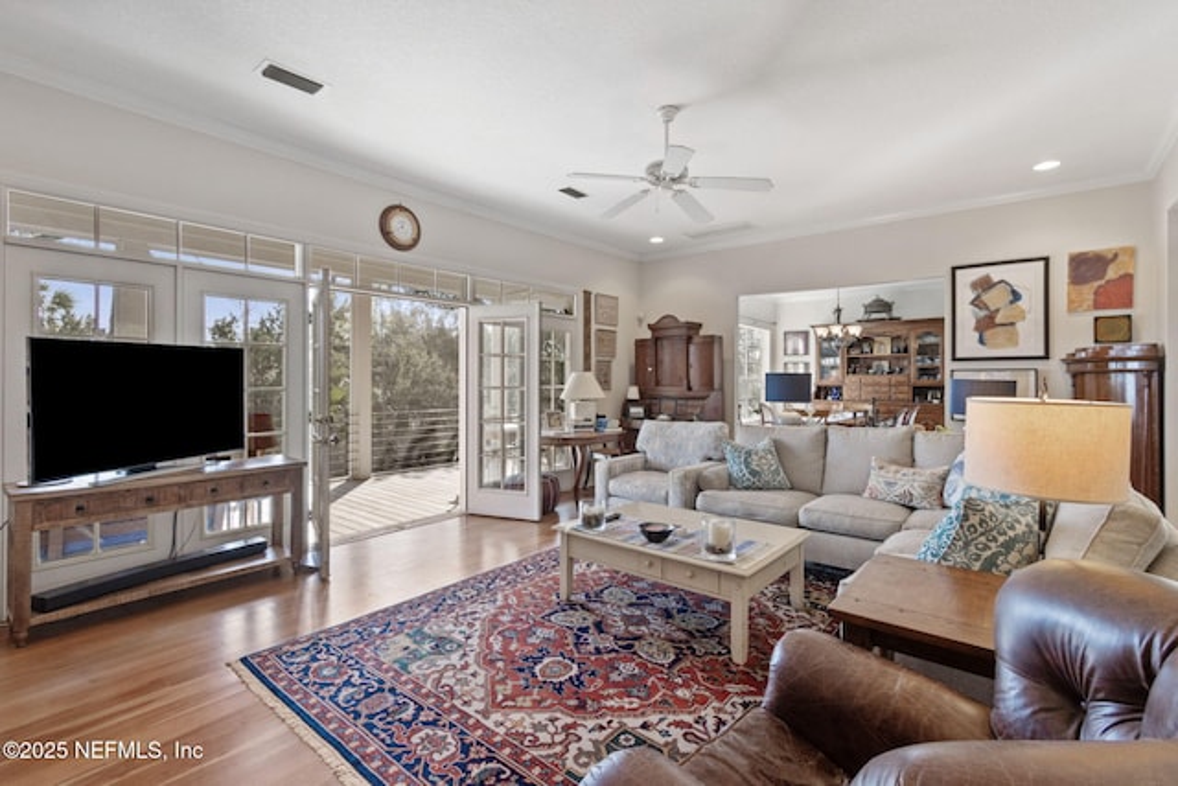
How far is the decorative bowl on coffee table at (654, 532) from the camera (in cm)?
285.4
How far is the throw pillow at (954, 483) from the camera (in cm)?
339.6
